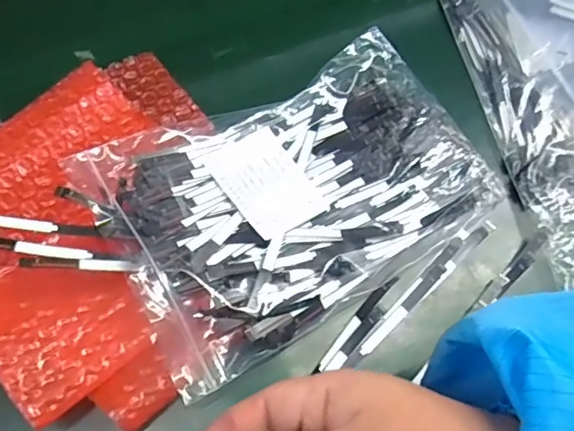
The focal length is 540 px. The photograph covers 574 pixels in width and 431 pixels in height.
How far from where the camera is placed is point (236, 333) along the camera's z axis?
0.295 metres

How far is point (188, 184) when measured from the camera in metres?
0.329

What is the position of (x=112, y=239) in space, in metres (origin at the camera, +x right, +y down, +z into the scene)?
(-0.094, 0.013, 0.293)

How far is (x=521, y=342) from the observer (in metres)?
0.191

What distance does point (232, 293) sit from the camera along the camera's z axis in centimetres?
28.9

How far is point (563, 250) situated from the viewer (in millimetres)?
337

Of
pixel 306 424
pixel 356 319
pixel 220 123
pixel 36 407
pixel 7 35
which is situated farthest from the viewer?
pixel 7 35

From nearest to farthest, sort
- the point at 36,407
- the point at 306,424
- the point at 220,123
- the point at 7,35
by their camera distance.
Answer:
the point at 306,424 → the point at 36,407 → the point at 220,123 → the point at 7,35

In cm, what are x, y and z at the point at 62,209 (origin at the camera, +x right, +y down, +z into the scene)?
(-13.1, -0.4, 31.6)

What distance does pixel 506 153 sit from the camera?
36.8cm

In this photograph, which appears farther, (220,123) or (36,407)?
(220,123)

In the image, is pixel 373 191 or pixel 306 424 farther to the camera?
pixel 373 191

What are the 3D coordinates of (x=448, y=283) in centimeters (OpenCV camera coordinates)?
(9.9, 4.2, 33.4)

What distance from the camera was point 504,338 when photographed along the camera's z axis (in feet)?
0.645

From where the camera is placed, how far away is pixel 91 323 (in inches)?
11.30

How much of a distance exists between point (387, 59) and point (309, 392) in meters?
0.254

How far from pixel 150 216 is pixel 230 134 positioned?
0.267ft

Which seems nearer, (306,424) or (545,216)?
(306,424)

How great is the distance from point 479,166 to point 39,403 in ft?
0.942

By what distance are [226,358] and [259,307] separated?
0.032 m

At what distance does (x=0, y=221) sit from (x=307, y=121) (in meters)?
0.195

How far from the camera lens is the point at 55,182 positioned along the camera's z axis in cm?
31.3
